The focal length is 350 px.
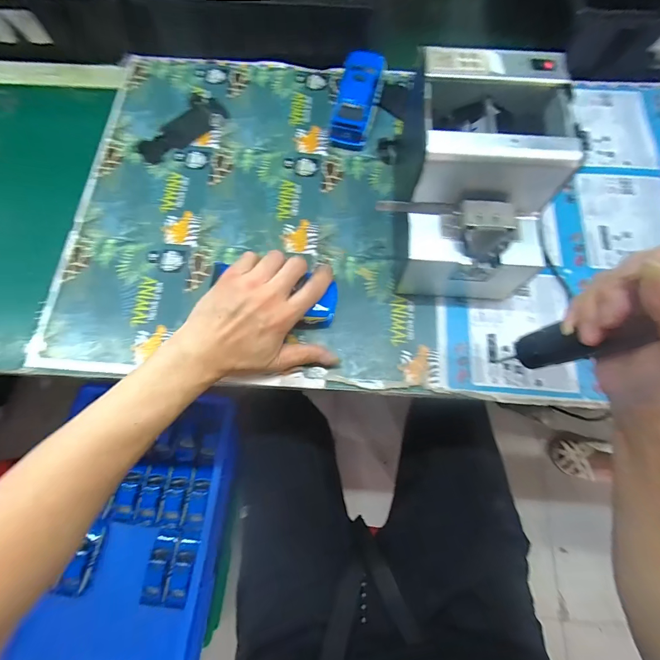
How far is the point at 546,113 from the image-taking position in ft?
1.051

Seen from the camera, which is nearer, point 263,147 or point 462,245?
point 462,245

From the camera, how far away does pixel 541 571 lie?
0.966 metres

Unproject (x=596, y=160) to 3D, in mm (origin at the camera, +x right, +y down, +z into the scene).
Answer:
(350, -223, 466)

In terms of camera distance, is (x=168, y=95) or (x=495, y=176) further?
(x=168, y=95)

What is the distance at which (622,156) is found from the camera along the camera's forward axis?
18.35 inches

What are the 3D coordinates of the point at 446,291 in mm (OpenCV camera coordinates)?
(129, -43, 395)

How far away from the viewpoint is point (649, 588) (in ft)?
0.922

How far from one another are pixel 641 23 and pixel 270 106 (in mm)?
461

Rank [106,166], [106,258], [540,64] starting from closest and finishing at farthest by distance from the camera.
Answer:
[540,64]
[106,258]
[106,166]

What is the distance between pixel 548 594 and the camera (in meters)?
0.940

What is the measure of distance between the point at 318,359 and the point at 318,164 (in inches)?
10.29

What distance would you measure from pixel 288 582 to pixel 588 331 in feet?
1.458

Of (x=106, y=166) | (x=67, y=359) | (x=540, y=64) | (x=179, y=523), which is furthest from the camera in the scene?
(x=179, y=523)

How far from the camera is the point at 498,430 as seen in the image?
1.154 metres

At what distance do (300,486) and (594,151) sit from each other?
0.607 meters

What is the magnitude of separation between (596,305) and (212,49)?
58.6cm

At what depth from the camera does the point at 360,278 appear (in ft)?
1.318

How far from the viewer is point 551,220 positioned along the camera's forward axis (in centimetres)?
42.1

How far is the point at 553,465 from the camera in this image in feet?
3.442

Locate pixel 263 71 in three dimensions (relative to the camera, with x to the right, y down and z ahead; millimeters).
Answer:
(-94, -368, 504)

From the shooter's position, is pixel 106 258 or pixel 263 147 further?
pixel 263 147

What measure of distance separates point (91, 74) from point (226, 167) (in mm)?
255
